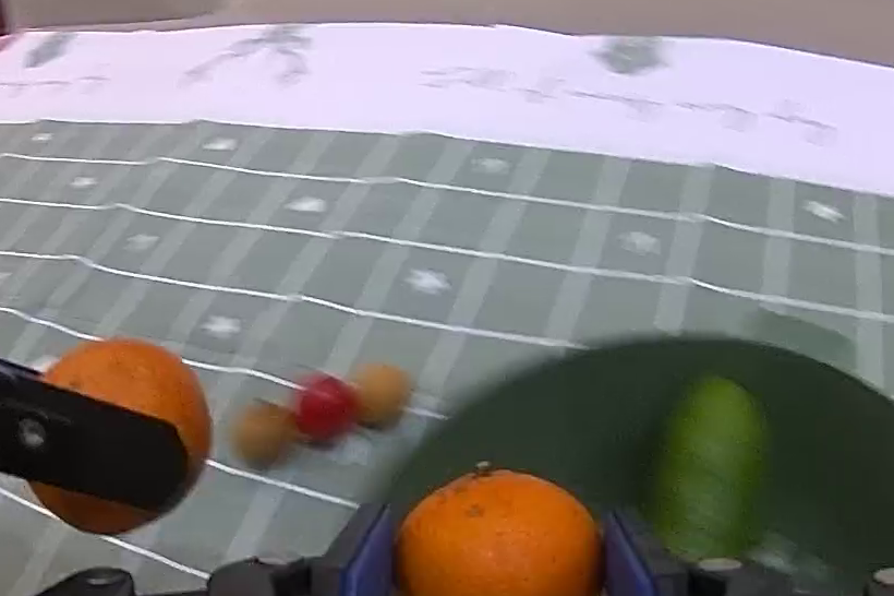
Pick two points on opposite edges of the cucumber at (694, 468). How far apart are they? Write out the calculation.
True size: about 3.4 cm
Endpoints: (657, 465), (763, 474)
Size in pixels = sqrt((763 - 657)^2 + (474 - 465)^2) = 106 px
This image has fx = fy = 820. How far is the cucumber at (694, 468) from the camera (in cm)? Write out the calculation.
Depth = focal length * true size / size in pixels = 820 * 3.4 / 106 = 26.3 cm
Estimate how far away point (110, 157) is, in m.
0.53
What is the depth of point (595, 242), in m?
0.41
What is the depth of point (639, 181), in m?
0.44
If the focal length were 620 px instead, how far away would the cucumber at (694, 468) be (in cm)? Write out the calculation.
Depth = focal length * true size / size in pixels = 620 * 3.4 / 106 = 19.9 cm
